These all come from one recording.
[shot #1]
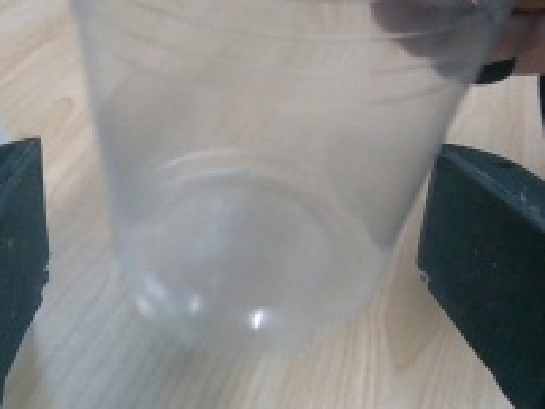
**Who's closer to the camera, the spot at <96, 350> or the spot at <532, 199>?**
The spot at <532, 199>.

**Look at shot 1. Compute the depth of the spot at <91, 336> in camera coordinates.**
0.235 m.

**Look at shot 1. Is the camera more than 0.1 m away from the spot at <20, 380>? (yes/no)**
Yes.

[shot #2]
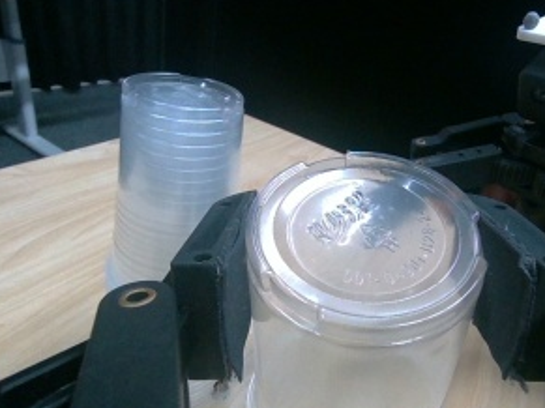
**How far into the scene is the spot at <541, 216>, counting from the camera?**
0.192 m.

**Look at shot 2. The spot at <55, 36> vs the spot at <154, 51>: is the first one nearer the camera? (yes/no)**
Yes.

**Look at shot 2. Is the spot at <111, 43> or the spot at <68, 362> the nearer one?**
The spot at <68, 362>.

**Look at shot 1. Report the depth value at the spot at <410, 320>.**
0.271 m.

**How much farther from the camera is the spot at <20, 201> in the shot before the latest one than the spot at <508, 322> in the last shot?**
0.034 m.

